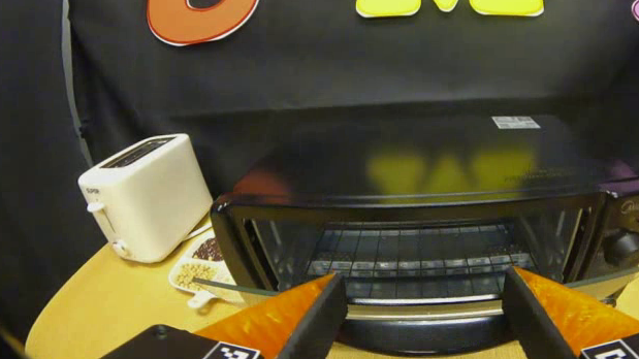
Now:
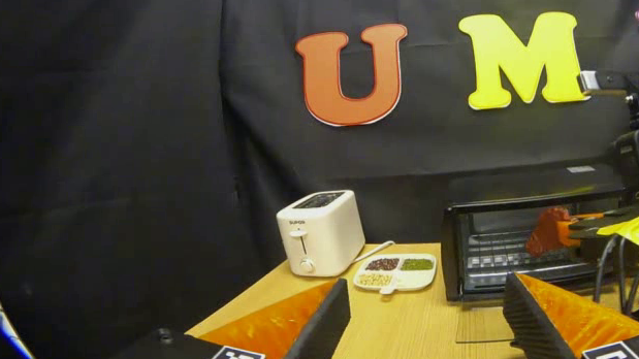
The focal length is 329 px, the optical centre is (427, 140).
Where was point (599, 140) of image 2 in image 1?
[548, 75]
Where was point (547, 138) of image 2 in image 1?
[472, 65]
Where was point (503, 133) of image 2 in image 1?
[405, 54]
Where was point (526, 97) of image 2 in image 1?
[445, 3]
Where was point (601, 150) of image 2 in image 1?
[550, 88]
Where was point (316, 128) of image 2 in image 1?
[158, 51]
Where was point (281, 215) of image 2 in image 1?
[83, 179]
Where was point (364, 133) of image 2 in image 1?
[214, 54]
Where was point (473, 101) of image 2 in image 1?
[363, 5]
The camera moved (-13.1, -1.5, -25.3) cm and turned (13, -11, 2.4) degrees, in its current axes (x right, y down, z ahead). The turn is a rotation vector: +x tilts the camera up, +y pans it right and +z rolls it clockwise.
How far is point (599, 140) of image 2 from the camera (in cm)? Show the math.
Match in image 1: (548, 75)
Lens distortion: too large to triangulate
Estimated depth ≈ 76.2 cm
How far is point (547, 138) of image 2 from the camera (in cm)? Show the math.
Match in image 1: (472, 65)
Lens distortion: too large to triangulate
Estimated depth ≈ 77.8 cm
